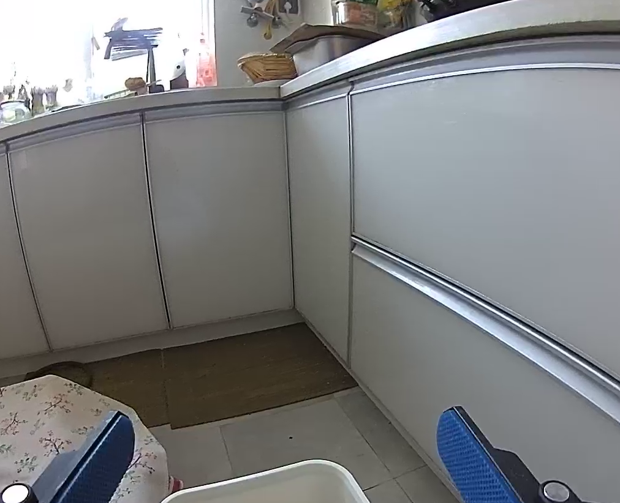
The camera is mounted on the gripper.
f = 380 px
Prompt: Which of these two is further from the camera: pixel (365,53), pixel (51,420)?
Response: Pixel (365,53)

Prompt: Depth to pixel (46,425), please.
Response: Approximately 0.406 metres

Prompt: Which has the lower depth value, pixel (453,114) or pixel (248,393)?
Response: Pixel (453,114)

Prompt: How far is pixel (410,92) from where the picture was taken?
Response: Approximately 0.533 metres

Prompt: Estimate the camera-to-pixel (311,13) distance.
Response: Approximately 1.398 metres

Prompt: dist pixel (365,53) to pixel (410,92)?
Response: Approximately 0.123 metres

